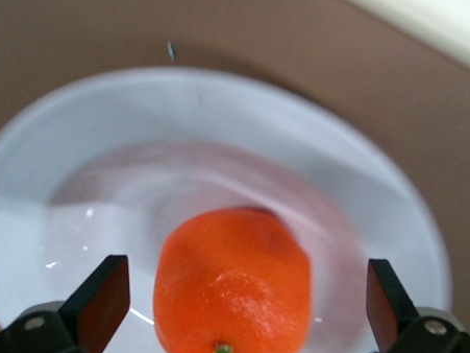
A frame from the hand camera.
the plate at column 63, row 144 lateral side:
Left
